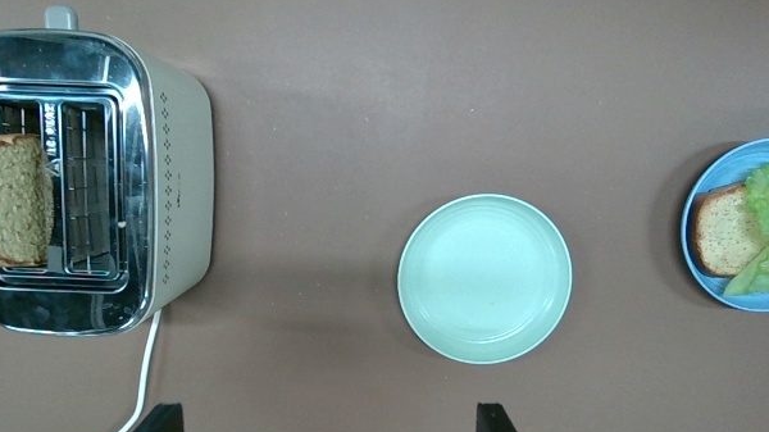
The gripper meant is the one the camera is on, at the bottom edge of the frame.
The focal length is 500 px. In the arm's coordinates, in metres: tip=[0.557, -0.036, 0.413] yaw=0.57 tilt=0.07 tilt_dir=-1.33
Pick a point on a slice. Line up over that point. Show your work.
Slice: at (5, 196)
Spot straight below the gripper: (362, 224)
Gap right in the picture ~ -0.267 m
Gap up in the picture ~ 0.056 m
Picture right, in the arm's axes = (cos(yaw), sin(yaw)) = (cos(0.57), sin(0.57)) = (0.842, 0.540)
Picture up, in the arm's axes = (-sin(yaw), cos(yaw)) = (-0.540, 0.842)
Move = gap right * picture right + gap up * picture up = -0.267 * (0.842, 0.540) + 0.056 * (-0.540, 0.842) = (-0.255, -0.097) m
Goal = tip + move = (0.557, -0.036) + (-0.255, -0.097) = (0.302, -0.133) m
Length of the move = sqrt((-0.255)**2 + (-0.097)**2) = 0.273 m
Already lined up (within 0.02 m)? 0.273 >= 0.02, so no
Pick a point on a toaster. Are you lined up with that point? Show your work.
Toaster: at (174, 189)
Spot straight below the gripper: (362, 224)
Gap right in the picture ~ -0.165 m
Gap up in the picture ~ 0.054 m
Picture right, in the arm's axes = (cos(yaw), sin(yaw)) = (cos(0.57), sin(0.57)) = (0.842, 0.540)
Picture up, in the arm's axes = (-sin(yaw), cos(yaw)) = (-0.540, 0.842)
Move = gap right * picture right + gap up * picture up = -0.165 * (0.842, 0.540) + 0.054 * (-0.540, 0.842) = (-0.168, -0.044) m
Goal = tip + move = (0.557, -0.036) + (-0.168, -0.044) = (0.389, -0.080) m
Length of the move = sqrt((-0.168)**2 + (-0.044)**2) = 0.174 m
Lined up (within 0.02 m)? 0.174 >= 0.02, so no
